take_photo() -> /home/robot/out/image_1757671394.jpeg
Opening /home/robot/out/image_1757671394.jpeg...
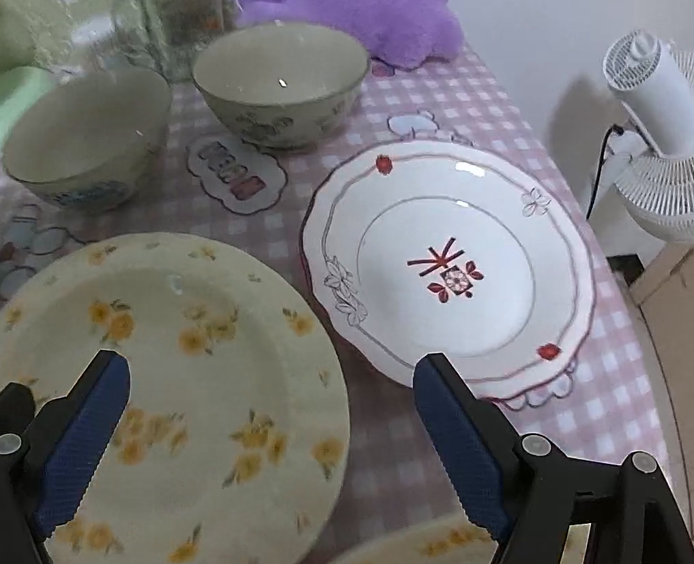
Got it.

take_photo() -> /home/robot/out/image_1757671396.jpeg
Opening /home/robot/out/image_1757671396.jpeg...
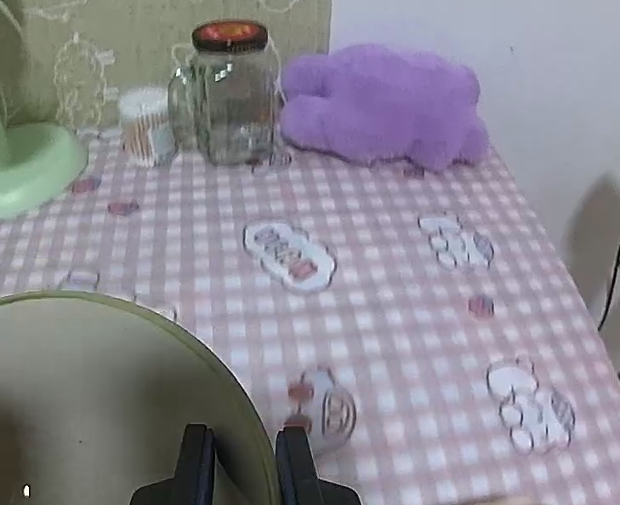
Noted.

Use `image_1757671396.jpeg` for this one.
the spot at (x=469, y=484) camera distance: 12 in.
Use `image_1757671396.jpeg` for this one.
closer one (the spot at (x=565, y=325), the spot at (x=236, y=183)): The spot at (x=565, y=325).
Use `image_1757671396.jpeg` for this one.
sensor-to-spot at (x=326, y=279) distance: 17 in.
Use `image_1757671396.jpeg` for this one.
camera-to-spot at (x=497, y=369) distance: 15 in.
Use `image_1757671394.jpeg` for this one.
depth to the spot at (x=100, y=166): 8 in.
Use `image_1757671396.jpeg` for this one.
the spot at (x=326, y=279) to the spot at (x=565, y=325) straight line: 8 in.
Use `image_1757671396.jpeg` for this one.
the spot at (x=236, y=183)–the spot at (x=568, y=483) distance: 16 in.
